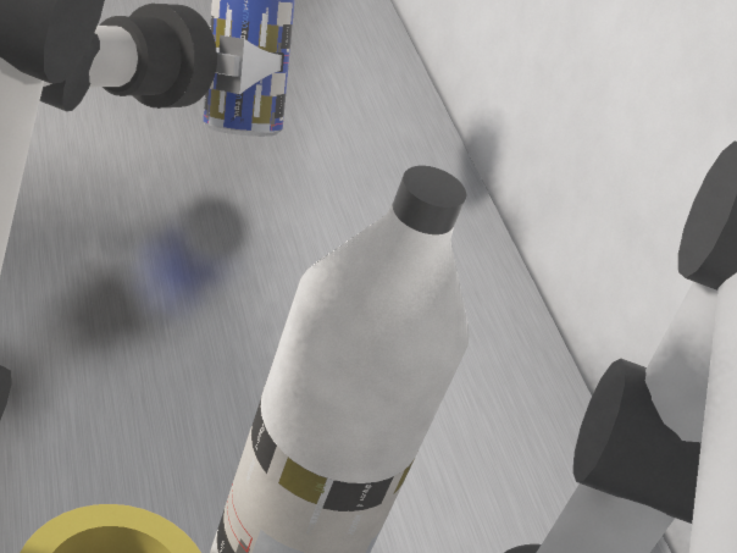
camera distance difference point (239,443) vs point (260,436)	18.6 centimetres.
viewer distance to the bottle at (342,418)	56.4 centimetres.
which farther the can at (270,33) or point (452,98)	Point (452,98).
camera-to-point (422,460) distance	83.4 centimetres.
